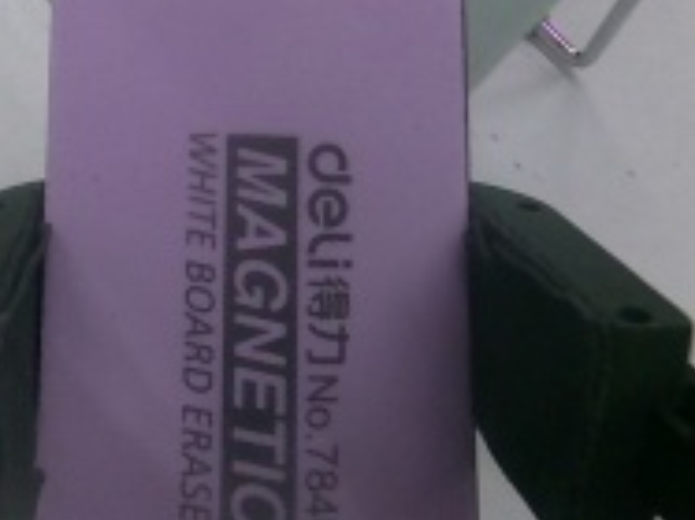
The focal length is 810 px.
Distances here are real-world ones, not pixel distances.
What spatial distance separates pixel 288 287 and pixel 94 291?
19mm

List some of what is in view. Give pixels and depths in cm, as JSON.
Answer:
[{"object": "purple eraser", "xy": [254, 265], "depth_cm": 7.9}]

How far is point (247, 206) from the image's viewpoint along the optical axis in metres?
0.079

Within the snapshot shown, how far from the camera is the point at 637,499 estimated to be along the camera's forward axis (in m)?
0.077

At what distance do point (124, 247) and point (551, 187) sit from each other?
0.596 ft

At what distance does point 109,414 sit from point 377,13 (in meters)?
0.049

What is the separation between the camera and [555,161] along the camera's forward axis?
0.806 feet

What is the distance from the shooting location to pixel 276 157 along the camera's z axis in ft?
0.264

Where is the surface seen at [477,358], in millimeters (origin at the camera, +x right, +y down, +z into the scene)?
(12, 10, 86)

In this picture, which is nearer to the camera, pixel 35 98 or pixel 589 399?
pixel 589 399

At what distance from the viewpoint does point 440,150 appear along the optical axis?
8.5 centimetres

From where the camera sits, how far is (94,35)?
3.03 inches

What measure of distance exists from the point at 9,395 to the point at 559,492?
4.8 cm

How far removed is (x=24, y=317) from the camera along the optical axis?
0.069 metres

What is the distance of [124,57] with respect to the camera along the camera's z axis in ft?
0.254

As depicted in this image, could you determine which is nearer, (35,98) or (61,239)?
(61,239)

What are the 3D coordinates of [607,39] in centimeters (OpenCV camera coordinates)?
(7.4, -6.5, 24.9)

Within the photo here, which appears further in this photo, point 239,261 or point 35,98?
point 35,98
